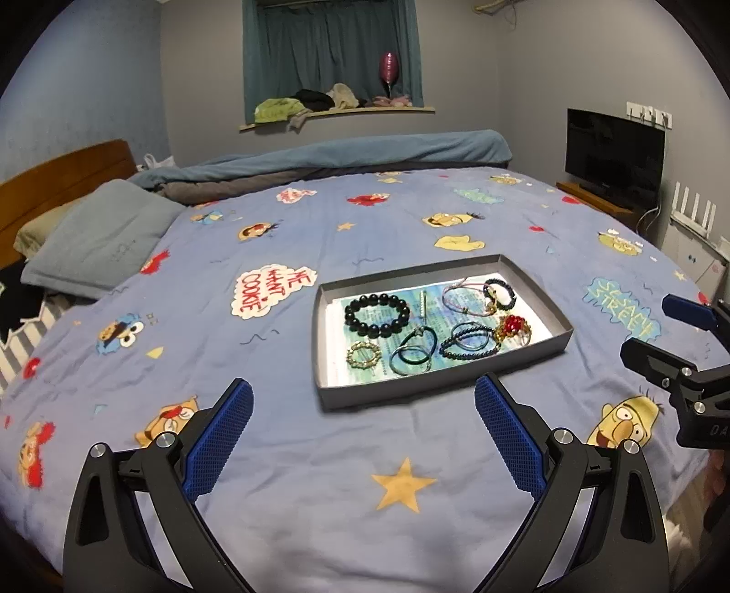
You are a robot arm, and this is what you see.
- Estimate depth: the spot at column 221, row 210. Report lengths in cm. Spell it out.
- Eighty-seven centimetres
- please estimate depth for the spot at column 589, row 420
Report lengths in cm. Spell it out.
- Twenty centimetres
- What's the distance between the spot at column 386, row 486 and the spot at column 221, row 210, in cm? Spell it out.
- Ninety-eight centimetres
- Compute the depth of the spot at column 564, row 359 in camera coordinates. Report lengths in cm. Spell it out.
- Twenty-seven centimetres
- How far is the spot at column 330, row 494 from where the picture was taken, in cm? Spell it out.
- Nineteen centimetres
- What's the distance to the spot at column 451, row 150 from the camera position, in cm? Spell it out.
- One hundred ten centimetres
- What depth would a depth sensor at the camera report for the spot at column 386, row 486, in cm? Spell it out.
- Twenty centimetres
- what is distance of the spot at column 180, row 367 to the camera
Report lengths in cm. Spell it out.
- Thirty-two centimetres
